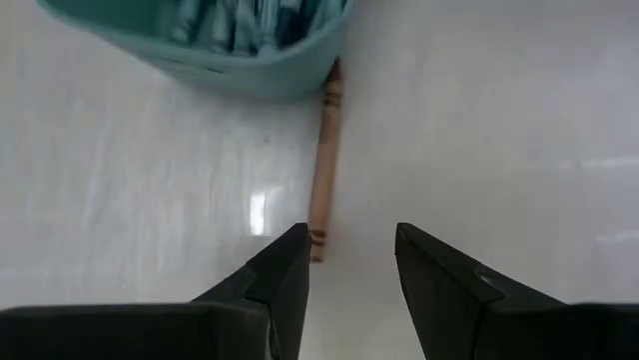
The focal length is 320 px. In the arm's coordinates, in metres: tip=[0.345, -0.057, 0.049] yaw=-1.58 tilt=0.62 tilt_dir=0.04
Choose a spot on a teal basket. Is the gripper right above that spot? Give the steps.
Teal basket: pixel (281, 75)
Going straight down, the gripper lands at: (348, 246)
Error right in the picture: about -0.024 m
Error up in the picture: about 0.057 m
Picture right, in the arm's axes = (cos(yaw), sin(yaw)) = (cos(-1.58), sin(-1.58)) = (-0.009, -1.000)
Picture up, in the arm's axes = (-sin(yaw), cos(yaw)) = (1.000, -0.009)
Move = error right * picture right + error up * picture up = -0.024 * (-0.009, -1.000) + 0.057 * (1.000, -0.009) = (0.057, 0.023) m
New position = tip + move = (0.345, -0.057) + (0.057, 0.023) = (0.402, -0.034) m
Length of the move = sqrt(0.057^2 + 0.023^2) = 0.061 m
Lined up (within 0.02 m)? 0.061 >= 0.02, so no
